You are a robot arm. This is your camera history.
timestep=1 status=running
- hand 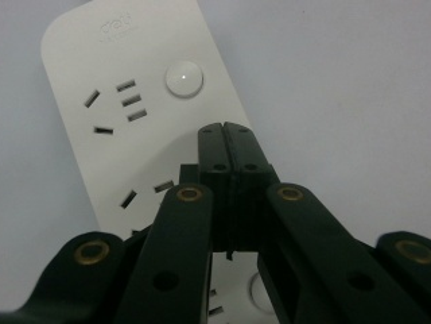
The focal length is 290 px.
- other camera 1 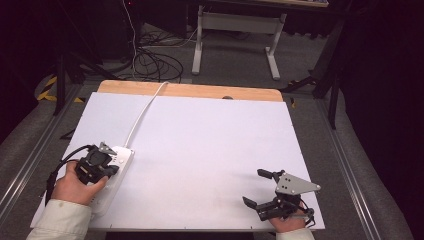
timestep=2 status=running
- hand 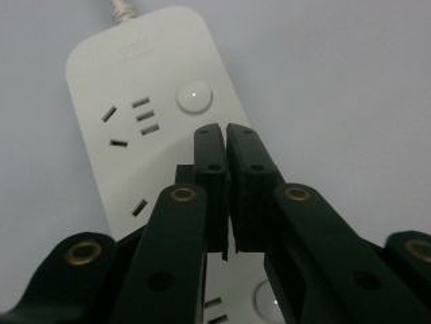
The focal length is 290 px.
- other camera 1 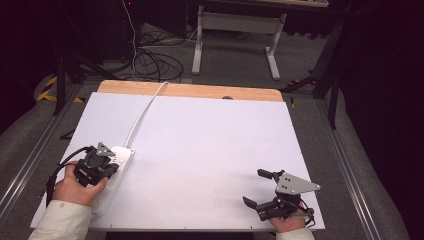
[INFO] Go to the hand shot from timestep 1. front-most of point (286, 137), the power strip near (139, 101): the power strip near (139, 101)
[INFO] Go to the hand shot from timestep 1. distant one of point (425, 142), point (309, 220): point (425, 142)
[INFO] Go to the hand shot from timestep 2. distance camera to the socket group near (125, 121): 12.6 centimeters
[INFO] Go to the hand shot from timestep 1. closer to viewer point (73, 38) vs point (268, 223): point (268, 223)
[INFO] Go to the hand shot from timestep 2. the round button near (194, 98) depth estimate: 12.6 centimeters
